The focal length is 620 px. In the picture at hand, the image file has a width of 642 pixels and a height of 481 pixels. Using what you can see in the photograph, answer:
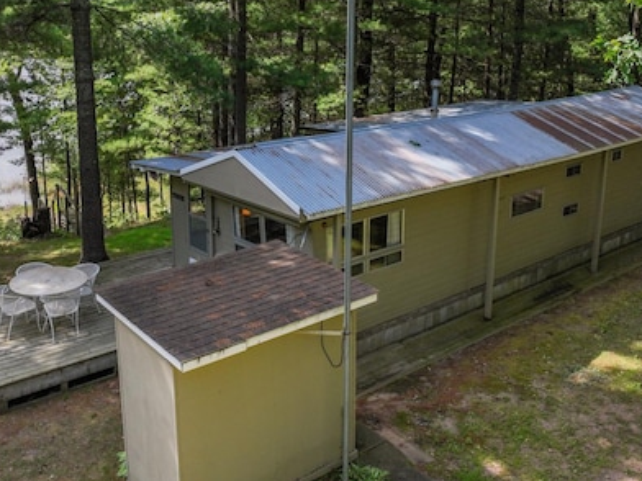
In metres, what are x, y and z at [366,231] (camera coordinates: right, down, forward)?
(0.58, -0.13, 8.25)

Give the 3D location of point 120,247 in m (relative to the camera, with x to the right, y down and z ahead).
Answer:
(-4.23, 0.15, 12.93)

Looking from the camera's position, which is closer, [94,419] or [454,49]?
[94,419]

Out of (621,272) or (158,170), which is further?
(621,272)

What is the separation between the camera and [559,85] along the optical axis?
78.6ft

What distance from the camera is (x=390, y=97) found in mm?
21377

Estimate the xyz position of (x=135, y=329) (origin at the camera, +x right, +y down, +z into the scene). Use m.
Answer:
(-1.54, 0.74, 5.15)

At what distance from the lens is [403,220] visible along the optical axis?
8.66 m

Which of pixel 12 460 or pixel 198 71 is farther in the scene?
pixel 198 71

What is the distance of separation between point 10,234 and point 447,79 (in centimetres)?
1631

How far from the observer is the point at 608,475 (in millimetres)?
6580

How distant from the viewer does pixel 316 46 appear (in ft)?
62.4

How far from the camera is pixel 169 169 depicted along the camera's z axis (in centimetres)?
906

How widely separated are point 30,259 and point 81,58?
466 centimetres

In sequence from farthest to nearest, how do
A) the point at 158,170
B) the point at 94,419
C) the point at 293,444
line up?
the point at 158,170, the point at 94,419, the point at 293,444

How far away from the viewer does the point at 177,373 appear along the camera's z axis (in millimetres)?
4993

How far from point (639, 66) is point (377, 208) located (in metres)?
3.34

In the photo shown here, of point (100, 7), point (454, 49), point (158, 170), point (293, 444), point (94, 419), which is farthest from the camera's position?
point (454, 49)

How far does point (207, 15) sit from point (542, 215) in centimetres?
710

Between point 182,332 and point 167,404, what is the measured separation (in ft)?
2.03

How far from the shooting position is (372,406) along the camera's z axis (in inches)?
297

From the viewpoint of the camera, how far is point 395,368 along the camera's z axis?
840 centimetres

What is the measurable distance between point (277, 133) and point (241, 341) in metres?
16.7
